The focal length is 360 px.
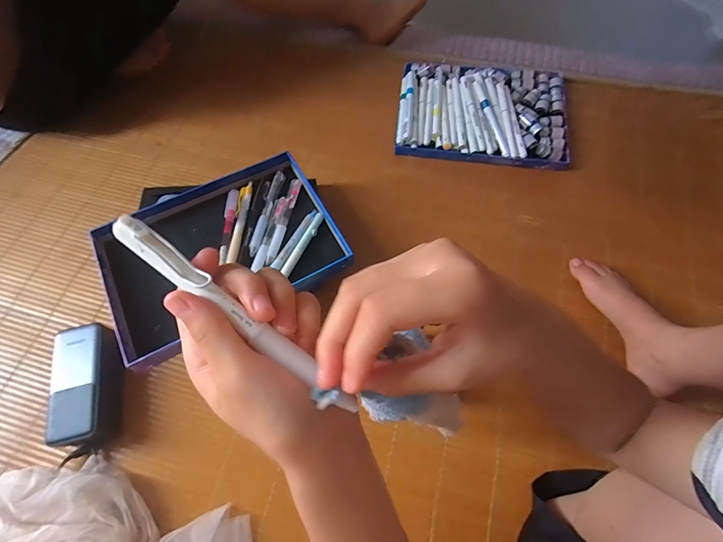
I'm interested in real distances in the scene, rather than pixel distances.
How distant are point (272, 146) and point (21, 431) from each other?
0.501 metres

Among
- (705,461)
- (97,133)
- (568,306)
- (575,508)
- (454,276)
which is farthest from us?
(97,133)

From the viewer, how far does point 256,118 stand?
2.060ft

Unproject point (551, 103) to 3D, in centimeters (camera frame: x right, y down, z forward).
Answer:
(31.1, -27.4, 59.8)

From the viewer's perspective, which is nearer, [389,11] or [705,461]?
[705,461]

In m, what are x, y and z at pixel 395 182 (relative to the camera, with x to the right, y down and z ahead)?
(0.053, -0.137, 0.566)

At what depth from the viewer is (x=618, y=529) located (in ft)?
0.910

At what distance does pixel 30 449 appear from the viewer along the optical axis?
41.8 cm

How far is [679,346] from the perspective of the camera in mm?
364

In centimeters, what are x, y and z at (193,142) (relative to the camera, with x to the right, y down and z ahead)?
(-28.0, -21.5, 60.8)

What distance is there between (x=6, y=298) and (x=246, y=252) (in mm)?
348

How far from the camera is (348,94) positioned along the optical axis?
25.84 inches

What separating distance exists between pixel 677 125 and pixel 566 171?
166mm

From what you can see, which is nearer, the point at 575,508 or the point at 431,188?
the point at 575,508

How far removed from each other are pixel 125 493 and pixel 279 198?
0.373m

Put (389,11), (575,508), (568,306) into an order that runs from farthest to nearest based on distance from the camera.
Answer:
(389,11) → (568,306) → (575,508)

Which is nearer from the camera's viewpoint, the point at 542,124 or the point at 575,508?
the point at 575,508

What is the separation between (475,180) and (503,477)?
0.408 metres

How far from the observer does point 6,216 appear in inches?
21.66

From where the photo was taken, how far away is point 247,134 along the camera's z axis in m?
0.617

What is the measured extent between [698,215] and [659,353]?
26.3cm

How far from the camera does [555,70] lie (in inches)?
25.34

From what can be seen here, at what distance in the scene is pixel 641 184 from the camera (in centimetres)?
53.4
